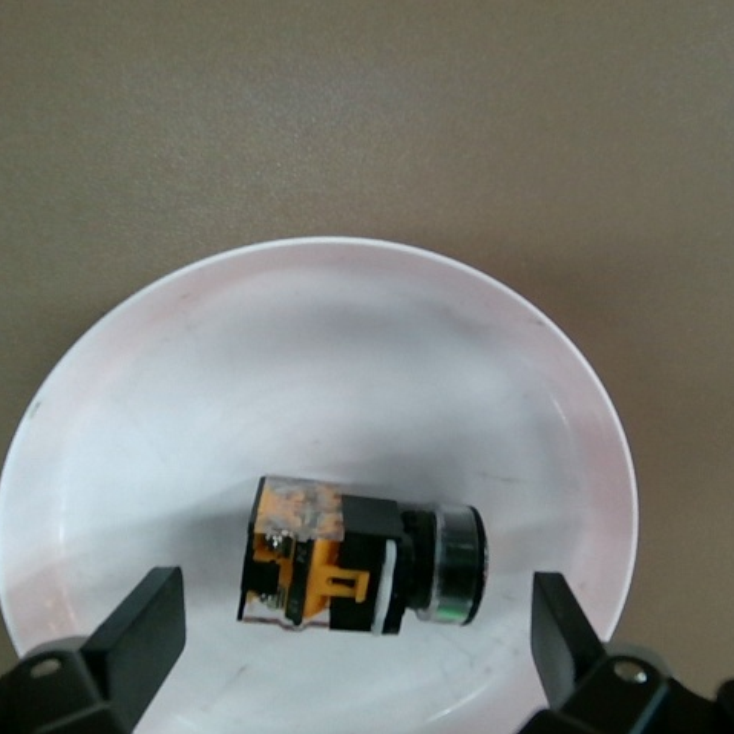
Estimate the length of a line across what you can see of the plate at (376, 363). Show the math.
Physical size ≈ 18.0 cm
Opposite edges: (0, 486), (633, 486)
Size in the image = 633 - 0 = 633 px
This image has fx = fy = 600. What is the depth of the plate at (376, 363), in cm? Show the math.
Distance = focal length · physical size / size in the image = 600 · 18.0 / 633 = 17.1 cm
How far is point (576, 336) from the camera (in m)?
0.190
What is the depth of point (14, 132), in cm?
15.8
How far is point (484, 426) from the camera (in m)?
0.190
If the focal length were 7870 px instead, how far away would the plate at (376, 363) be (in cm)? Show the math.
Distance = focal length · physical size / size in the image = 7870 · 18.0 / 633 = 223.8 cm
